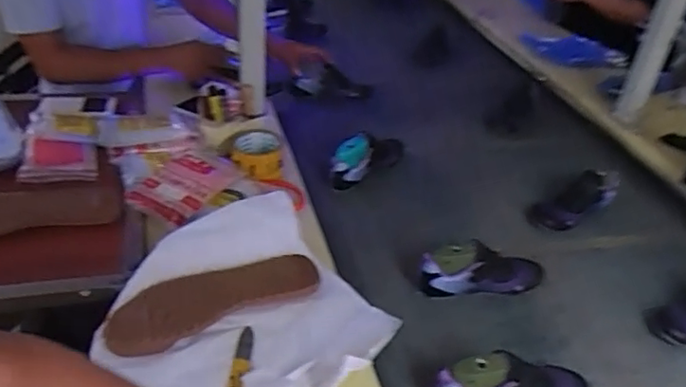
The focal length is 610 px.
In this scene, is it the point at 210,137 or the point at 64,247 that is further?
the point at 210,137

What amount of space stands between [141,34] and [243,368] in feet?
3.01

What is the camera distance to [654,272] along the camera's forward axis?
1040 mm

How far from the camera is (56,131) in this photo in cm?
107.8

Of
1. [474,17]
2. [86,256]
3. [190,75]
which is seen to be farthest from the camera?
[474,17]

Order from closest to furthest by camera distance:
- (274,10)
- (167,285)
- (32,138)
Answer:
(167,285), (32,138), (274,10)

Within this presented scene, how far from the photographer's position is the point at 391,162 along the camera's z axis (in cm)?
121.2

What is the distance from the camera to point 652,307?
3.210 feet

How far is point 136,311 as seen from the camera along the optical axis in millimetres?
756

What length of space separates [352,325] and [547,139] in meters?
0.78

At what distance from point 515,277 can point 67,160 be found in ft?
2.52

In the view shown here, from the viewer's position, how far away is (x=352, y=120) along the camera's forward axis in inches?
52.59

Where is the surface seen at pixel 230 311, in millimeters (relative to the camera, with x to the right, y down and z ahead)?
(-145, 153, 783)

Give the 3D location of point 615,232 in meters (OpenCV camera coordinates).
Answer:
(0.504, 0.073, 1.120)

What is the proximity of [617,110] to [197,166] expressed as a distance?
1.00 meters

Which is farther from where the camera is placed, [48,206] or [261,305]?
[48,206]

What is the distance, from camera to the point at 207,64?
49.78 inches

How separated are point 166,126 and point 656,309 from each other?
2.836ft

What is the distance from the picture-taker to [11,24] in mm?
1263

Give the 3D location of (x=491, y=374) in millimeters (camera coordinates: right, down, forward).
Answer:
(182, 221, 741)

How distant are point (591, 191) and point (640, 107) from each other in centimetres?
41.2

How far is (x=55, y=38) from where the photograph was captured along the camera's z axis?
1.25 m

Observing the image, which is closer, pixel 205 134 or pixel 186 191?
pixel 186 191
